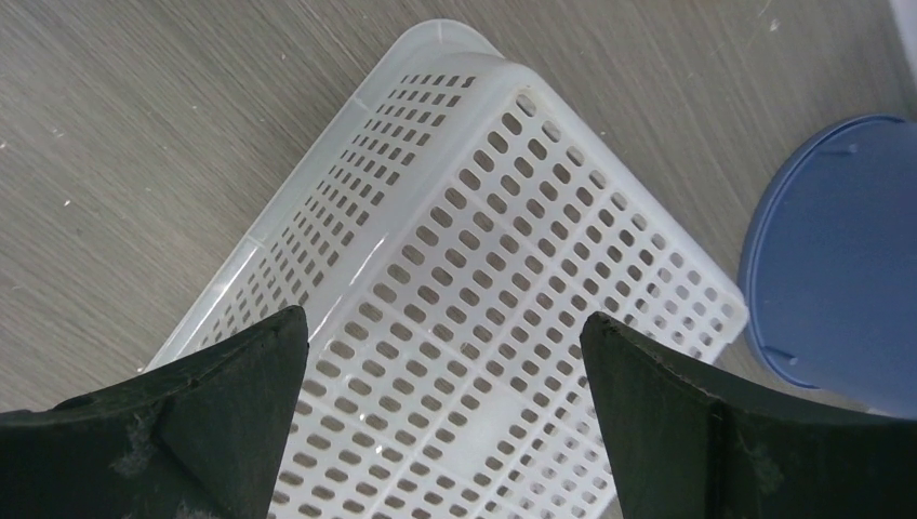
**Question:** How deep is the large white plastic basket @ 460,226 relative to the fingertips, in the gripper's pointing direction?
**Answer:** Approx. 53mm

